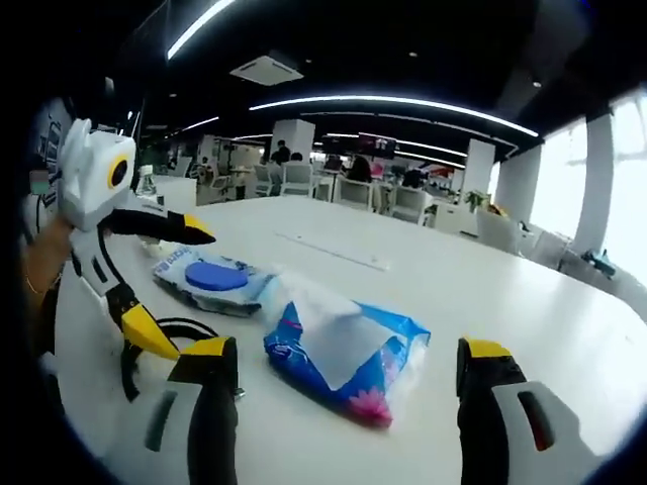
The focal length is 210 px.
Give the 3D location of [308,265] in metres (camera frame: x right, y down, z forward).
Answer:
(-0.058, 0.035, 0.405)

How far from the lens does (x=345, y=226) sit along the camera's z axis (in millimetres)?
720

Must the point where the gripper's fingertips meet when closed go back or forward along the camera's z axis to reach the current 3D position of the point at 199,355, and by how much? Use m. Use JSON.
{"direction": "back", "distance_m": 0.055}

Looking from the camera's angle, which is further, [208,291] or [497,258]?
[497,258]

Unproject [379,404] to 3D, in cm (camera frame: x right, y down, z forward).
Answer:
(3.0, 11.6, 12.5)

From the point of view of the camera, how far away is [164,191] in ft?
4.393

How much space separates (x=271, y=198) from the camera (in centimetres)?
106.8

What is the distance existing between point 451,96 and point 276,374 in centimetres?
421.3

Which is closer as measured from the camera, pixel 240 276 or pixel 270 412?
pixel 270 412

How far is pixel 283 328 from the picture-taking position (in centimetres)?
18.0

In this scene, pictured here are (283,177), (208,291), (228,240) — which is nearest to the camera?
(208,291)

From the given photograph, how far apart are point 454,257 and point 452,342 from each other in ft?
1.347

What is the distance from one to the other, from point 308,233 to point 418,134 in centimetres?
493.9

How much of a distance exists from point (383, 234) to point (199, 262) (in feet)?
1.798

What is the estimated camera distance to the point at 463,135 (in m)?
3.957

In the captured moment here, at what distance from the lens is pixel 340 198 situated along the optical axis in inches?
109.60

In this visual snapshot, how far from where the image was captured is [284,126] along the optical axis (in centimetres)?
409.7

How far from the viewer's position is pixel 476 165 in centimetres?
380.2

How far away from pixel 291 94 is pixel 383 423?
15.588 ft

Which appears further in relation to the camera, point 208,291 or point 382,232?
point 382,232

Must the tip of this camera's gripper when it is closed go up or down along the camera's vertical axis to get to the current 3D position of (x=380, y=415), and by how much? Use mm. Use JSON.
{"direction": "down", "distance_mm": 72}

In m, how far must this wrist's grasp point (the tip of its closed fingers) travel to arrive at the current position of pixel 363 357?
0.031

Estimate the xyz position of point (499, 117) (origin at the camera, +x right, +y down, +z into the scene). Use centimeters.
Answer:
(293.9, -237.3, 254.4)

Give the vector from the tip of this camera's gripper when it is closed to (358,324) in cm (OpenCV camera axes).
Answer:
(0.3, 0.4, 2.8)

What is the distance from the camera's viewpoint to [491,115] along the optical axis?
258.4 centimetres

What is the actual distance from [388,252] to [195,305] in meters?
0.451

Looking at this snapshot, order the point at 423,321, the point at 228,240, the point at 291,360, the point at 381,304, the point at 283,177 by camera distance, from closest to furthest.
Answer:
the point at 291,360 < the point at 423,321 < the point at 381,304 < the point at 228,240 < the point at 283,177
